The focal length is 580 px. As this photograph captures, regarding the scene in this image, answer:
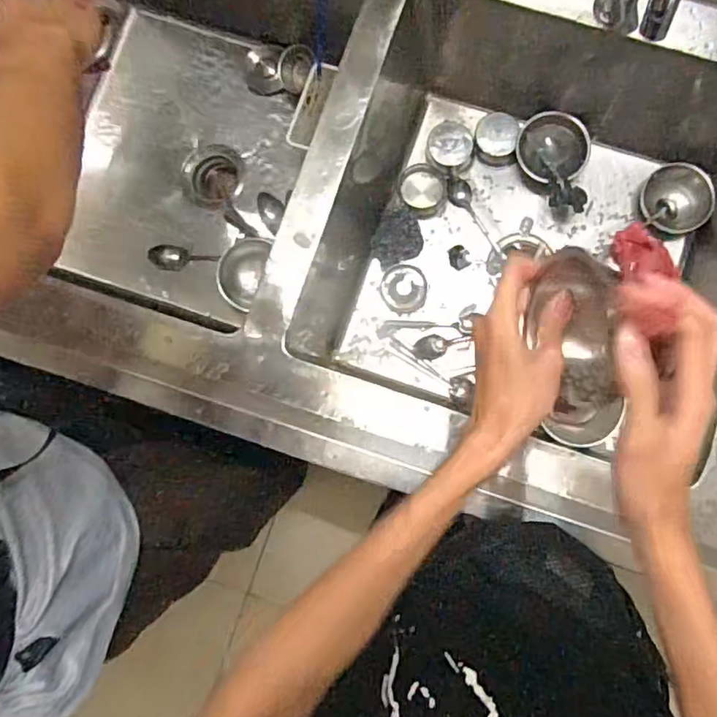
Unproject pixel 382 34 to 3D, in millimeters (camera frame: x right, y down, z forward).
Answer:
(37, -415, 719)

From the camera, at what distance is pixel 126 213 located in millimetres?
1075

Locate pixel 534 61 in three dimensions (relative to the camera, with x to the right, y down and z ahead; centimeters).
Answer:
(30.9, -51.6, 93.5)

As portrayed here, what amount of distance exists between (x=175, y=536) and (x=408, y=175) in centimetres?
63.1

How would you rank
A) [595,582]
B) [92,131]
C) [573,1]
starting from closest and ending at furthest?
[595,582]
[573,1]
[92,131]

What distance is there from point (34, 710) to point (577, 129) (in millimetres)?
969

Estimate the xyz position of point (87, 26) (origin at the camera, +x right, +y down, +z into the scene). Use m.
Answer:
(-0.265, -0.339, 0.617)

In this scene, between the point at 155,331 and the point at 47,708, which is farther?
the point at 155,331

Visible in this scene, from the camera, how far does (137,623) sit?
2.499ft

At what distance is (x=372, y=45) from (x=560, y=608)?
676 mm

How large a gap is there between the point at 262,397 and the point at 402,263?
373mm

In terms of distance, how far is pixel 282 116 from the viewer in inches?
40.14

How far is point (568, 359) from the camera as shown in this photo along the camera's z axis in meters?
0.407

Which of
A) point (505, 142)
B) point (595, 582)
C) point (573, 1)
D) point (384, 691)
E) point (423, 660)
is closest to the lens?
point (384, 691)

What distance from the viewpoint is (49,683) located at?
547 millimetres

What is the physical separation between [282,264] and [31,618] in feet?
1.352

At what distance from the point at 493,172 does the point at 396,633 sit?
75.8 centimetres

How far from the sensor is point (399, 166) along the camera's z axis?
98.2 centimetres

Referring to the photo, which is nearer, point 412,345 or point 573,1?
point 573,1

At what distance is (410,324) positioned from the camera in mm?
958

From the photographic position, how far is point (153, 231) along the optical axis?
3.485 ft

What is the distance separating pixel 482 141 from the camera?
0.920 m

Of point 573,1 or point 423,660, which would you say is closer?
point 423,660
